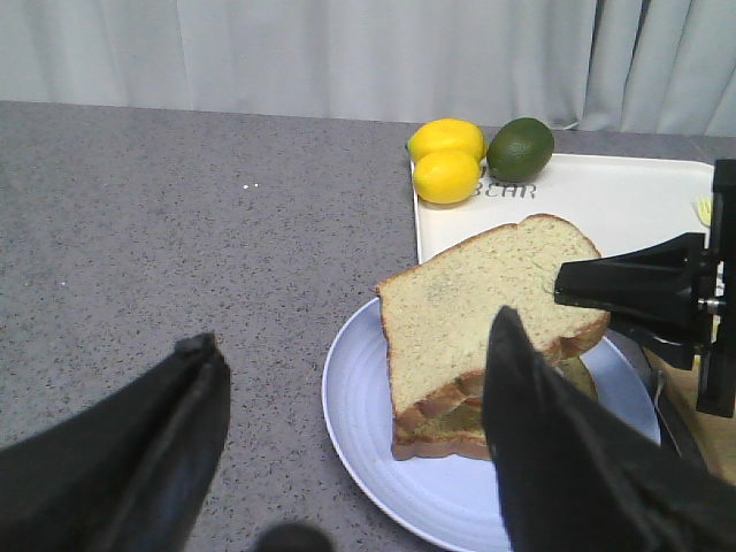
* **depth of the spot at column 469, row 392 (centimetres):** 34.2
* **depth excess of the spot at column 380, row 175 over the spot at column 462, row 488 (centimetres):** 29.5
* **farther item, the spot at column 296, row 222 vs the spot at column 138, row 144:** spot at column 138, row 144
* **nearer the camera, the spot at column 162, row 230 or the spot at column 330, row 407:** spot at column 330, row 407
